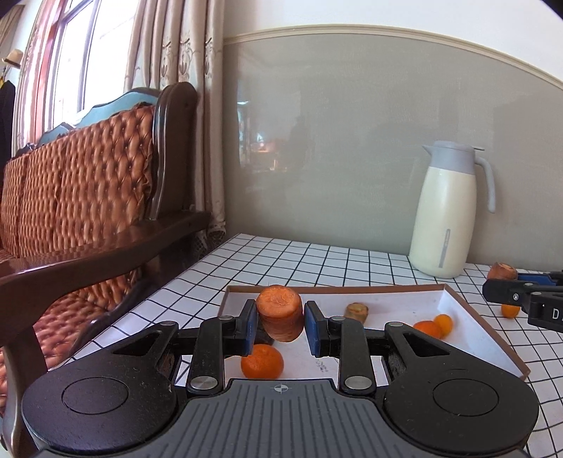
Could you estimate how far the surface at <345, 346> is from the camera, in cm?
It's 8.0cm away.
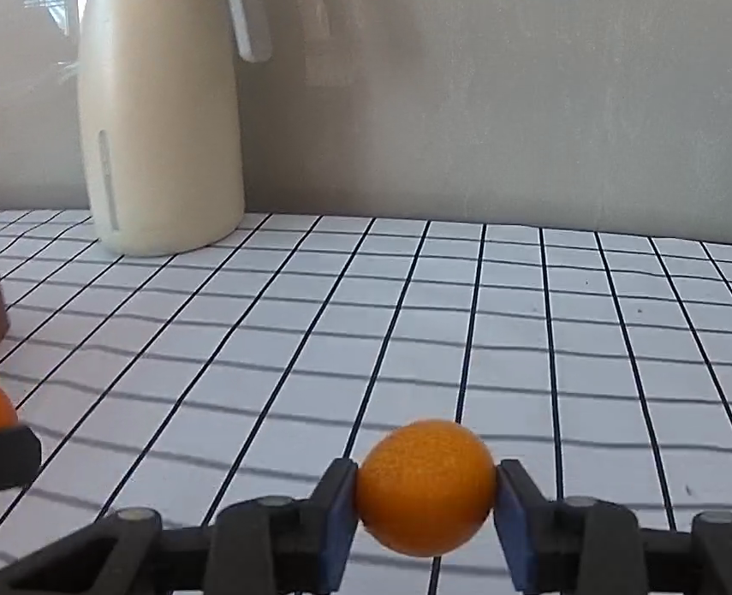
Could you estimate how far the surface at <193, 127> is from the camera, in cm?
It's 46.0cm away.
